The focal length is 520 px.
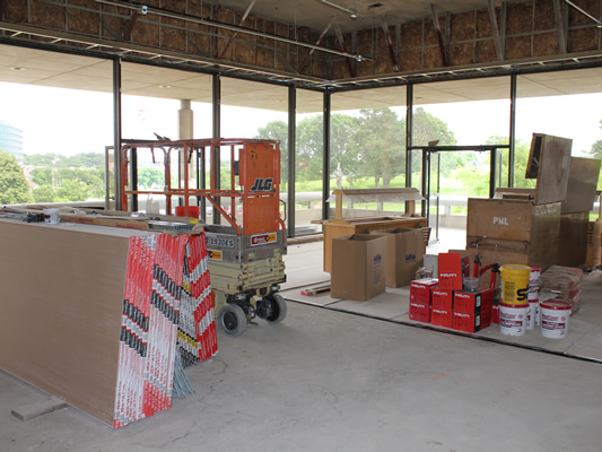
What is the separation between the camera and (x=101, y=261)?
12.0ft

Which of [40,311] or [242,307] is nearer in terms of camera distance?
[40,311]

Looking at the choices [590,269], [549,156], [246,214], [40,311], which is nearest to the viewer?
[40,311]

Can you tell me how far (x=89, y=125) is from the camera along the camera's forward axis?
8.50 meters

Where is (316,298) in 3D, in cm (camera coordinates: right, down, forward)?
(21, 97, 690)

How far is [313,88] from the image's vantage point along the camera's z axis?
12.6 m

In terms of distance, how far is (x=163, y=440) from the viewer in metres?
3.27

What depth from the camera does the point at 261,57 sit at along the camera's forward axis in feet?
34.6

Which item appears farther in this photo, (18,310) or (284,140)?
(284,140)

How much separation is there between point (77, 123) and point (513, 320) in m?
7.08

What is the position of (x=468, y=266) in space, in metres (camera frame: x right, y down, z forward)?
(1.96, 0.47, 6.04)

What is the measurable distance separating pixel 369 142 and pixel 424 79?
2033 millimetres

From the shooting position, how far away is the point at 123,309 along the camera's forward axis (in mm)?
3471

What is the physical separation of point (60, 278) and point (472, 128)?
29.9 feet

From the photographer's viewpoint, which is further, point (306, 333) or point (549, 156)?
point (549, 156)

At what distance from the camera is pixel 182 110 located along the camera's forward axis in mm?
10047

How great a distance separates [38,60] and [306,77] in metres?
5.25

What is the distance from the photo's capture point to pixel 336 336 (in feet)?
17.5

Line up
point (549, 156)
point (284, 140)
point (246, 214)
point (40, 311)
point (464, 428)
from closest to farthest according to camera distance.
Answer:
point (464, 428)
point (40, 311)
point (246, 214)
point (549, 156)
point (284, 140)

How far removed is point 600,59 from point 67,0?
352 inches

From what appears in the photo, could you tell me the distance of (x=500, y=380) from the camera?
4206 mm

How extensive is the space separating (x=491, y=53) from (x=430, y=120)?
1999 mm

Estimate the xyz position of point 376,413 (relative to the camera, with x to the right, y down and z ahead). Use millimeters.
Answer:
(532, 1313, 3623)
